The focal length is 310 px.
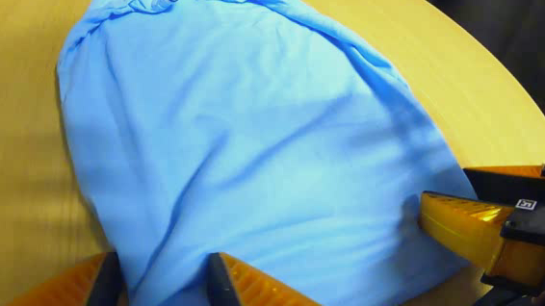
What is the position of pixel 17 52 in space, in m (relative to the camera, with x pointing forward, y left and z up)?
(0.203, 0.235, 0.110)

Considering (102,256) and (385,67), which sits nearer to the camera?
(102,256)

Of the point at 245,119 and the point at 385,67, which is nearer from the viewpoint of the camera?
the point at 245,119

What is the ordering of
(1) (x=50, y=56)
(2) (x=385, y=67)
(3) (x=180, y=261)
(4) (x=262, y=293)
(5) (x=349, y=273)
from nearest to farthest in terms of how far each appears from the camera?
(4) (x=262, y=293) < (3) (x=180, y=261) < (5) (x=349, y=273) < (1) (x=50, y=56) < (2) (x=385, y=67)

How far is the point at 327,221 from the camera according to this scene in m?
0.185

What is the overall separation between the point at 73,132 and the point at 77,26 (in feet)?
0.455

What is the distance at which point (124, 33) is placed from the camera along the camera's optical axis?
24.4 centimetres

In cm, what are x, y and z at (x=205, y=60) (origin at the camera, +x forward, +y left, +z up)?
(24.5, 5.4, 8.9)

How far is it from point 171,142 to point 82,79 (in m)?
0.099

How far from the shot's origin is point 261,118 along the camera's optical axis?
219mm

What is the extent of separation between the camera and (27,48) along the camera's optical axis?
0.685 feet

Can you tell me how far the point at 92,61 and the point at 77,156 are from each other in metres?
0.107

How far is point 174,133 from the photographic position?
192 mm

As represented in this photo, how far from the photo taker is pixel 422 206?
0.202m

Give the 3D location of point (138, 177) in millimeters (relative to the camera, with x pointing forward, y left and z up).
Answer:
(166, 77, -17)

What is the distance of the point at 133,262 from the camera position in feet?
0.444

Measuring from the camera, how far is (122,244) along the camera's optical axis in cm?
13.9

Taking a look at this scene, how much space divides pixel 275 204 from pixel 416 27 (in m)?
0.450

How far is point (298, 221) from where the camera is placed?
0.179 m

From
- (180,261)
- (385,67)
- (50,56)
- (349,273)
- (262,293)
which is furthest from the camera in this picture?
(385,67)

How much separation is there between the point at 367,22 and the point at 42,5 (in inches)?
17.25

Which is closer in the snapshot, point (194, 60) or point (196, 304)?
point (196, 304)

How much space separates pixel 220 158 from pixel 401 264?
14.7 centimetres
